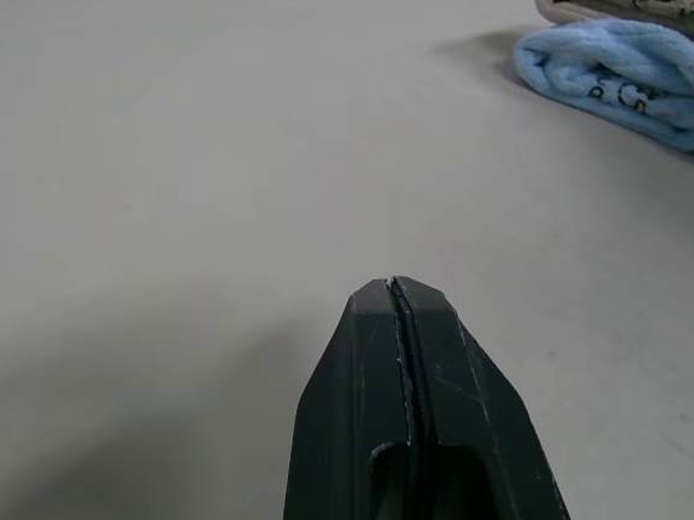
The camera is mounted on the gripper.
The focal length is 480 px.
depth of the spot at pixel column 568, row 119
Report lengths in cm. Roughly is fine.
Estimated at 31 centimetres.
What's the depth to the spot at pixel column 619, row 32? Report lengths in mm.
Somewhere near 303 millimetres.
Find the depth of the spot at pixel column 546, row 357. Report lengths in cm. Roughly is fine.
Close to 15 centimetres.
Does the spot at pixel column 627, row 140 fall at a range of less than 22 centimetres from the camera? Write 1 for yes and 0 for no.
0
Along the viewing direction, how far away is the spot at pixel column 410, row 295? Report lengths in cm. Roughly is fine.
Depth: 8 centimetres.
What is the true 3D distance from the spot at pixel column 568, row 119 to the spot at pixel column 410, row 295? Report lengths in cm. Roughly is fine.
Close to 28 centimetres.
